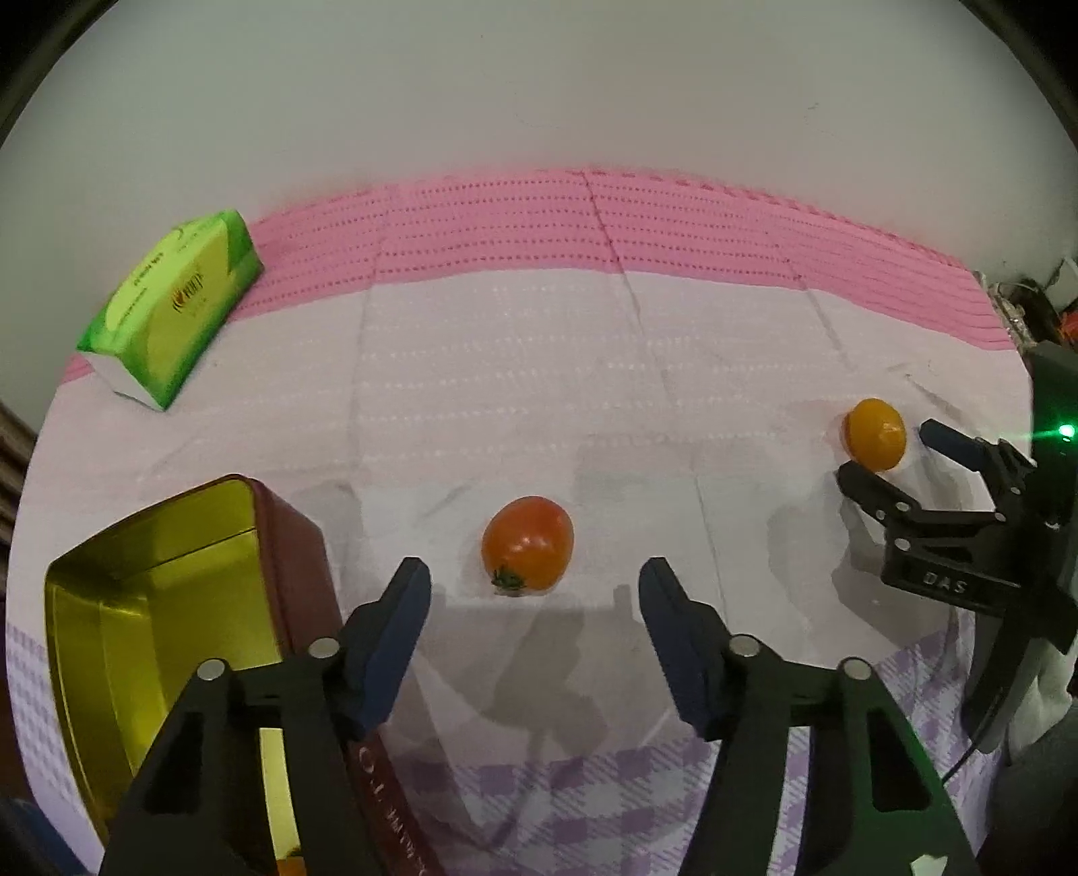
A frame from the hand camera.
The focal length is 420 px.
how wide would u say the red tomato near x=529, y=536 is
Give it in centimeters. 3.1cm.
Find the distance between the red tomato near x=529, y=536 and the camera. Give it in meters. 0.134m.
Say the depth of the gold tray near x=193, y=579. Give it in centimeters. 14.1cm.
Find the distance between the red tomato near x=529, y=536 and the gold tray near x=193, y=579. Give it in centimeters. 16.4cm.
